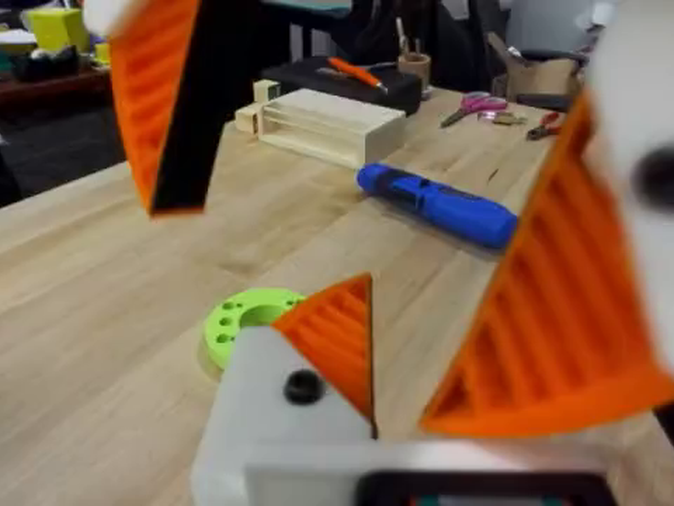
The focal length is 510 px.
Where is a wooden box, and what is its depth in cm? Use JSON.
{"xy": [329, 127], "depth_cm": 69.4}
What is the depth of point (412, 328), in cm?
42.4
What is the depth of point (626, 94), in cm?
8.7
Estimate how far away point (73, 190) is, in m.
0.60
